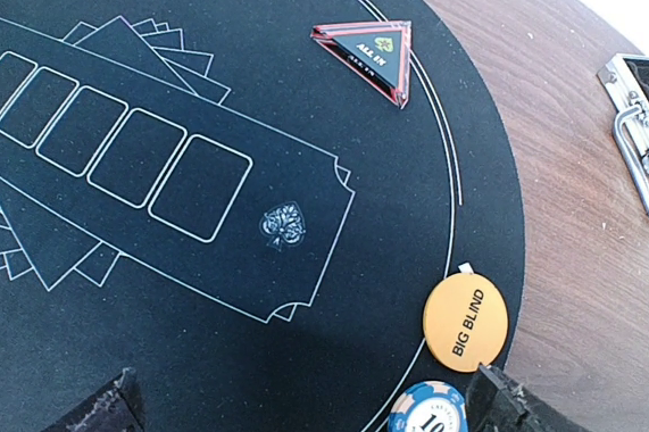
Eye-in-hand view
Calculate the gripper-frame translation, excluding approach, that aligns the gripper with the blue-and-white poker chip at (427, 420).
Shift it 5.2 centimeters to the right and 6.1 centimeters down.
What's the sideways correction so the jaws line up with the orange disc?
Approximately 7.6 centimeters to the right.
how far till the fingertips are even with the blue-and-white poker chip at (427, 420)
Still 2.8 centimeters.
